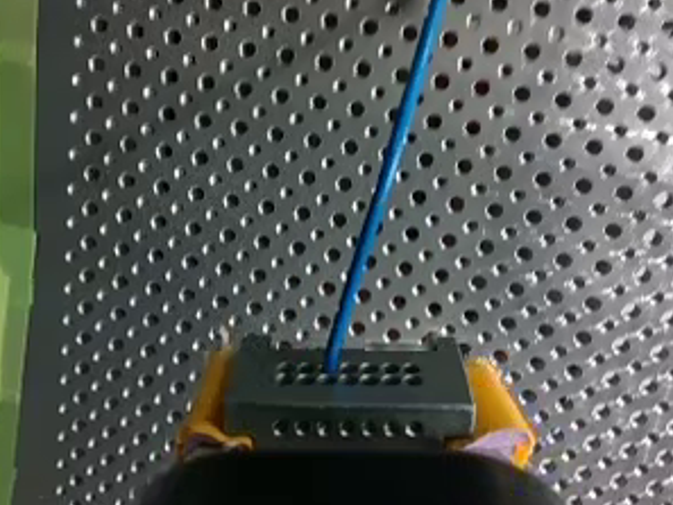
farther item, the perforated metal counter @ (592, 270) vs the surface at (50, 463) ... the surface at (50, 463)
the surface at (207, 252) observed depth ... 0.39 m
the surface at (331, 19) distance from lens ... 0.35 m
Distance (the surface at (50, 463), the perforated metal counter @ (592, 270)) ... 0.35 m
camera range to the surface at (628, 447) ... 0.38 m
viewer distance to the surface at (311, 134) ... 0.36 m
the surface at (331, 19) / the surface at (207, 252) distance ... 0.14 m
